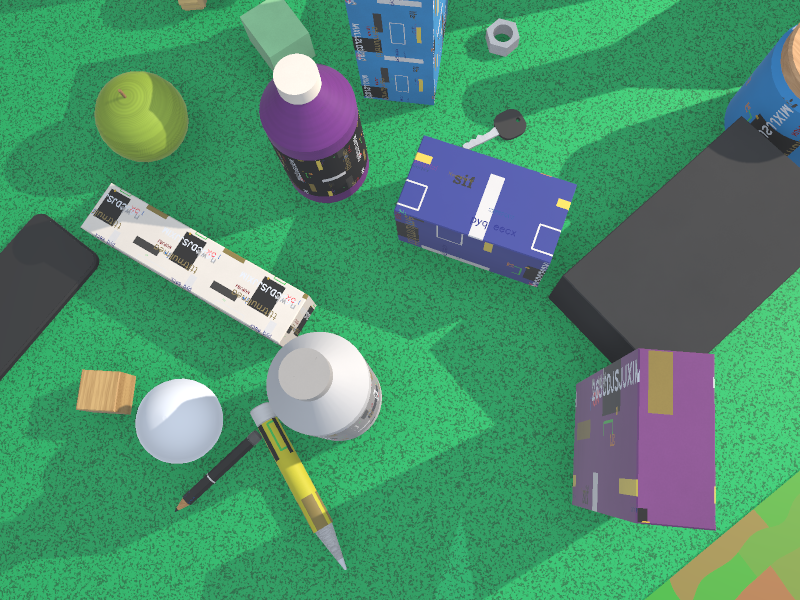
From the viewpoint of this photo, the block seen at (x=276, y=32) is 60.2 centimeters away.
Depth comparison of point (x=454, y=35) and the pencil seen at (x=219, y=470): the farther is point (x=454, y=35).
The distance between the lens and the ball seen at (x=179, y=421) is 50.6 centimeters.
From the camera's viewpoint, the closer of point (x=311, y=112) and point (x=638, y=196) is point (x=311, y=112).
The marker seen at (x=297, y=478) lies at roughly 53.6 centimeters from the camera.
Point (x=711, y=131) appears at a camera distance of 60.0 centimeters.
